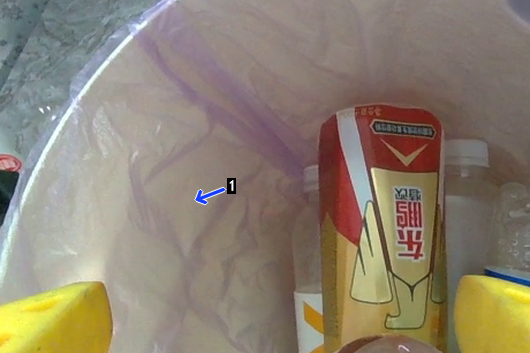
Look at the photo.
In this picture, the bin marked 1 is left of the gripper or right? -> Confirmed: left.
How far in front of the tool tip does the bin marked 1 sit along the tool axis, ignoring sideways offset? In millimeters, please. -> Approximately 148 mm.
